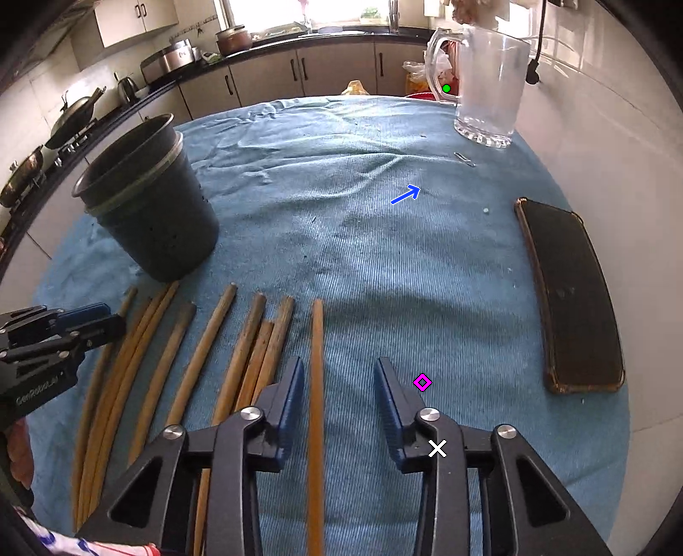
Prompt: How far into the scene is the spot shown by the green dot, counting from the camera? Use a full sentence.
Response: The photo places the spot shown by the green dot at a depth of 29.2 inches.

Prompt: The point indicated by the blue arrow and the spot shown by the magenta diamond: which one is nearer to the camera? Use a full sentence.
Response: Measured from the camera, the closer of the point indicated by the blue arrow and the spot shown by the magenta diamond is the spot shown by the magenta diamond.

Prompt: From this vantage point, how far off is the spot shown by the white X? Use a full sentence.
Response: The camera is separated from the spot shown by the white X by 2.5 inches.

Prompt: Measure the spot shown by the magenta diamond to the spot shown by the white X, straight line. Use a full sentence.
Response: As the crow flies, the spot shown by the magenta diamond to the spot shown by the white X is 2.4 inches.

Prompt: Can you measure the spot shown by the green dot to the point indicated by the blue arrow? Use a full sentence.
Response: The direct distance between the spot shown by the green dot and the point indicated by the blue arrow works out to 39.4 inches.

